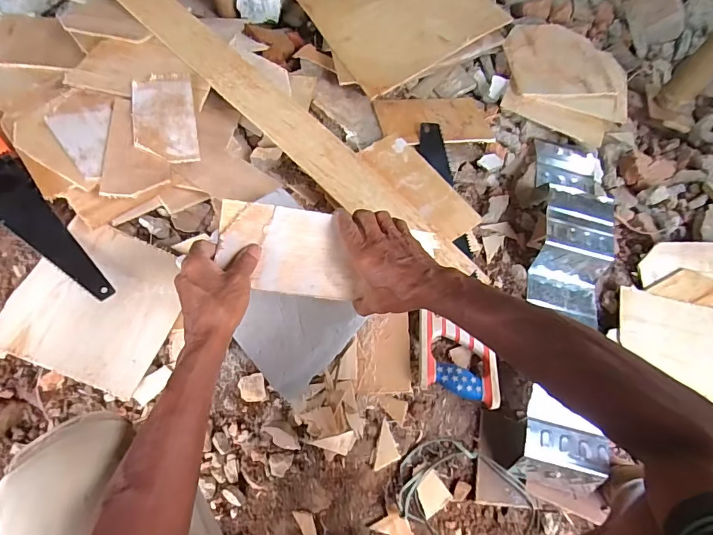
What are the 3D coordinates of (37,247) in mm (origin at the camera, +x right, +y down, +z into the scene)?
(-492, -31, 661)

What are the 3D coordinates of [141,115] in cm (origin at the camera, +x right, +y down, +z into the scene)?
(-36.7, -26.0, 73.2)

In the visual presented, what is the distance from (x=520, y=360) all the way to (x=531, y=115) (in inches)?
26.07

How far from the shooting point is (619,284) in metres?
0.74

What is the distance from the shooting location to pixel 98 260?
0.67 m

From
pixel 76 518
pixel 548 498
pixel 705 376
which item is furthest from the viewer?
pixel 705 376

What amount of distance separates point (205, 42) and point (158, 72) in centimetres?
13.1

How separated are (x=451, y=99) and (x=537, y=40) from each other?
0.786ft

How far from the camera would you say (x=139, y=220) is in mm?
724

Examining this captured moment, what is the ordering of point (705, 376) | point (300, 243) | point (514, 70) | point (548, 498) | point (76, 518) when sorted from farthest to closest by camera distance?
point (514, 70) > point (705, 376) > point (548, 498) > point (300, 243) > point (76, 518)

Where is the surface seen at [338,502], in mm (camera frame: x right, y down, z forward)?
(-26, 336, 612)

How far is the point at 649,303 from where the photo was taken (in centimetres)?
70.3

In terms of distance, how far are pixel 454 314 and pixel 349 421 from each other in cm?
30.8

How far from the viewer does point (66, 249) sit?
66.5cm

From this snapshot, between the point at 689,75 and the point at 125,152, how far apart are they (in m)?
1.14

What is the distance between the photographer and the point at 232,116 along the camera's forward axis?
828mm

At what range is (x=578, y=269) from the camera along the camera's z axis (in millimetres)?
713

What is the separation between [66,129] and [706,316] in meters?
1.09

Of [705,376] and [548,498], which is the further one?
[705,376]

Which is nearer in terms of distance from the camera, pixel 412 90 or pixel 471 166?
pixel 471 166

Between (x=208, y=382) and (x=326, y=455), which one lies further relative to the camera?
(x=326, y=455)

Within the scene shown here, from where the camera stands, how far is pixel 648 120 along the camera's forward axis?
100.8 centimetres

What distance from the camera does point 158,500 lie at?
1.041 feet
